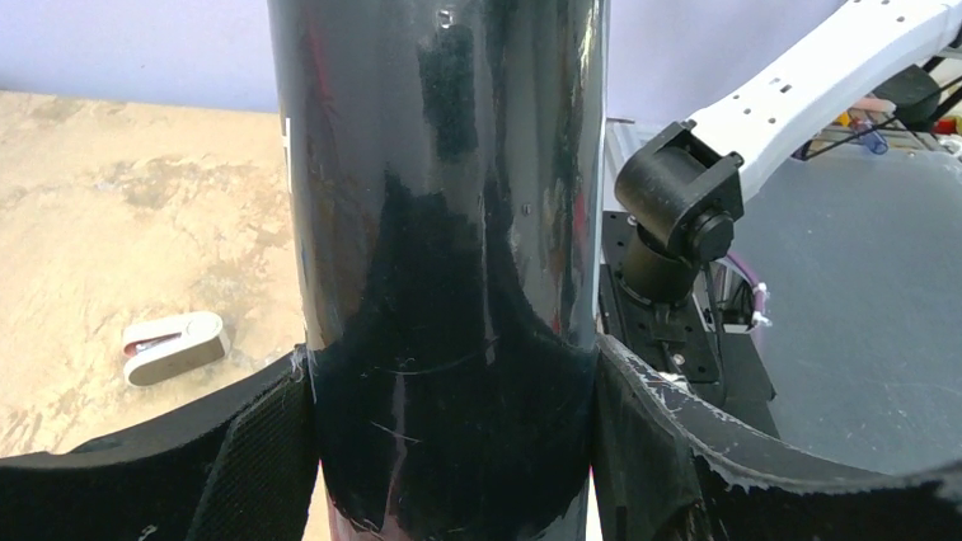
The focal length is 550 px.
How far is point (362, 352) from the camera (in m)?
0.10
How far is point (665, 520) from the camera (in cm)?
9.0
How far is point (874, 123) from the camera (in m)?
0.76
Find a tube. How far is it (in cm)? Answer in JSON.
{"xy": [437, 42], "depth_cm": 8.0}
